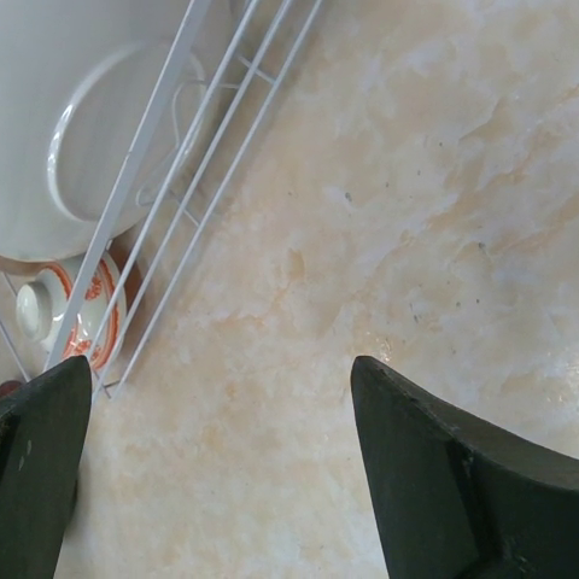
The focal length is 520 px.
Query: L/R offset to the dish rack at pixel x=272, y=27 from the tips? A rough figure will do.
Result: 3 cm to the right
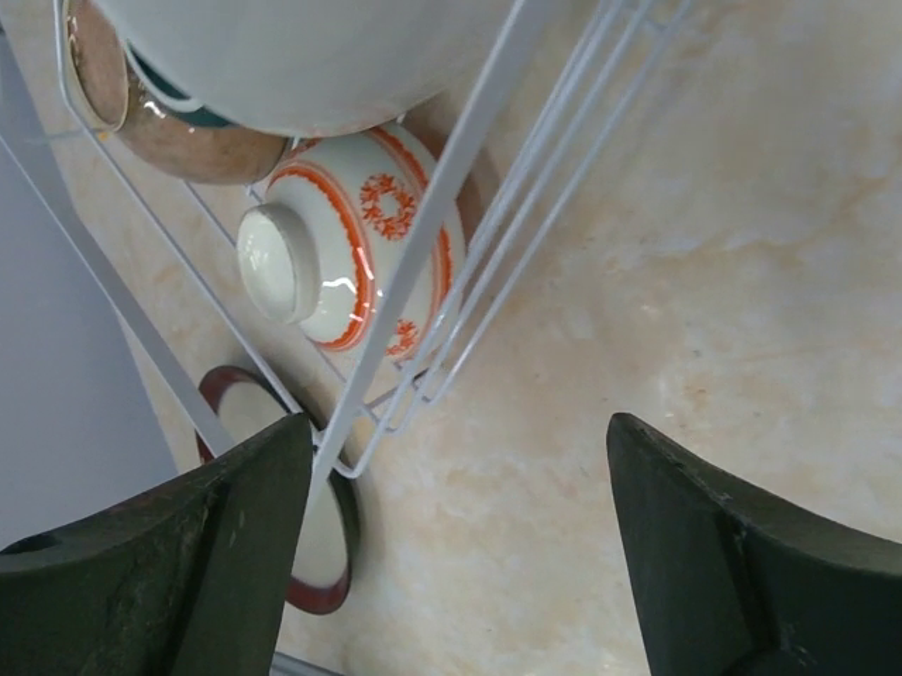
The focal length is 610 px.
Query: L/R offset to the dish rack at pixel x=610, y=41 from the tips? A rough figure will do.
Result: 5 cm to the right
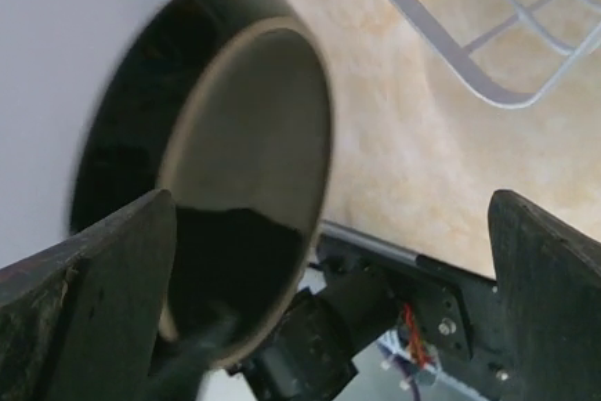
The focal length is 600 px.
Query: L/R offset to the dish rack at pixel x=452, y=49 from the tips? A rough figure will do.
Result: 4 cm to the right
